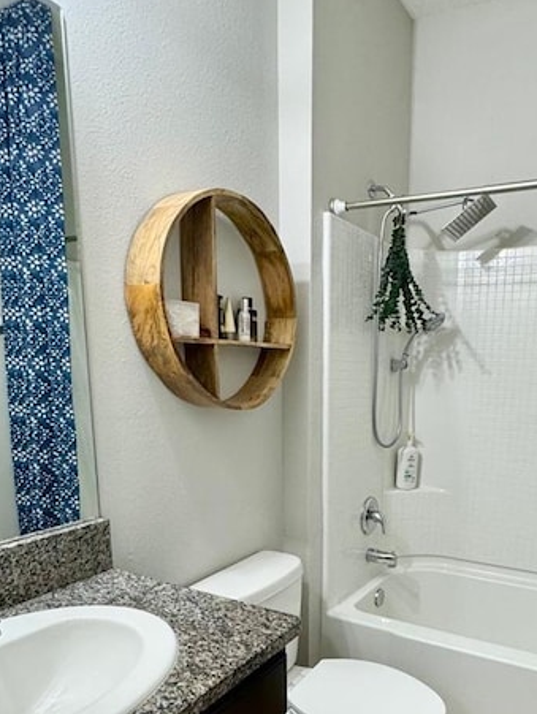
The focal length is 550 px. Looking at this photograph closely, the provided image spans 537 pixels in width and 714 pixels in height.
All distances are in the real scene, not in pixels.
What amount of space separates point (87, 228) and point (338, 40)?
126 centimetres

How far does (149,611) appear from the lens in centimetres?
108

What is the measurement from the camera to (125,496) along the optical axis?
4.73 ft

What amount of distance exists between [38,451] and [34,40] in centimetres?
82

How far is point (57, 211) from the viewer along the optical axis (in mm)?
1368

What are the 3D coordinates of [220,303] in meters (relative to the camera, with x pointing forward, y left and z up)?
(1.67, 0.12, 0.13)

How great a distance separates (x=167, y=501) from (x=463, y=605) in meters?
1.50

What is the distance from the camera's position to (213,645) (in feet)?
3.07

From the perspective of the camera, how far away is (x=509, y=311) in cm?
232

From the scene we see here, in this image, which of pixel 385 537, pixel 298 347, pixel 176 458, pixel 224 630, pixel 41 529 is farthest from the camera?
pixel 385 537

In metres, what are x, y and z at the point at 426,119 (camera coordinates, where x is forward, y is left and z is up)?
(2.70, -0.74, 1.03)

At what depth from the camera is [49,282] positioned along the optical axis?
1.34m

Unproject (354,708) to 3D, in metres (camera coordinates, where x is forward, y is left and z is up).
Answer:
(1.34, -0.23, -0.97)

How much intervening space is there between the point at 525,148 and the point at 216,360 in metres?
1.73

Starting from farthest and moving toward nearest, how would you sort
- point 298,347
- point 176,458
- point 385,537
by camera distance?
point 385,537, point 298,347, point 176,458

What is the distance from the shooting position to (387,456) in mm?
2427

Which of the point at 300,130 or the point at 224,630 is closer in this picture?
the point at 224,630

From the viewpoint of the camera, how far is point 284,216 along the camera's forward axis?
6.62ft

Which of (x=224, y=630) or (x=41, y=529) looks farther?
(x=41, y=529)

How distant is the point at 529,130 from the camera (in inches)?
95.7

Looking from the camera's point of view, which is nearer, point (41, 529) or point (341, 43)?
point (41, 529)

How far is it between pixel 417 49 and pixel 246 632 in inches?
104

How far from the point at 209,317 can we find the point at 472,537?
61.9 inches
